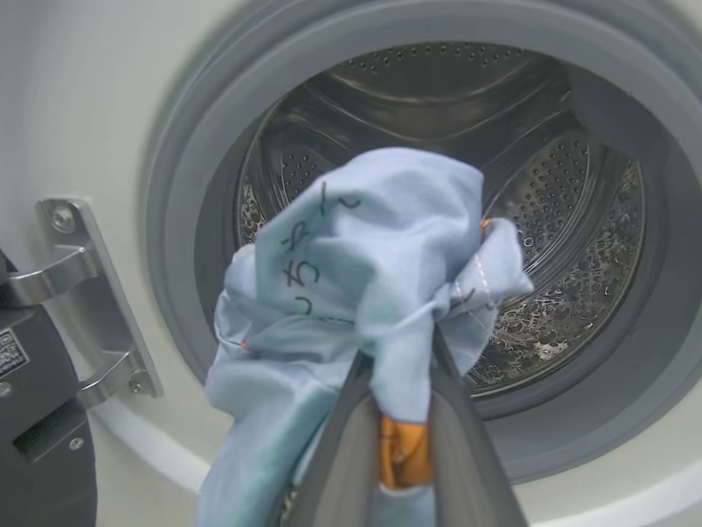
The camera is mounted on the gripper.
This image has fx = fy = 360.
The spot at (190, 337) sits 24.5 centimeters from the camera.
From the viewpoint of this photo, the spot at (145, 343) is 24.7 centimeters away.
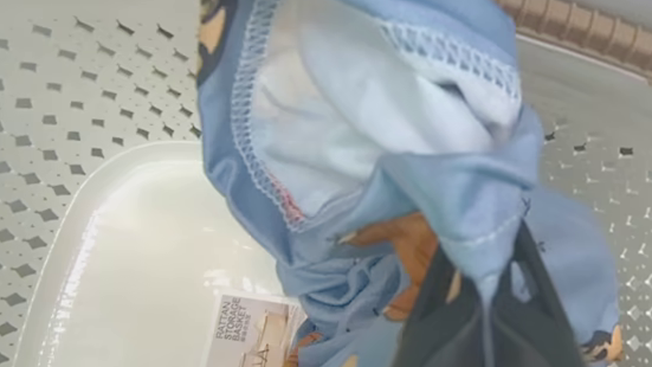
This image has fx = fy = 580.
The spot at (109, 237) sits 24.6 centimeters from the camera.
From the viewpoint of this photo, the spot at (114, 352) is 24.3 centimeters away.
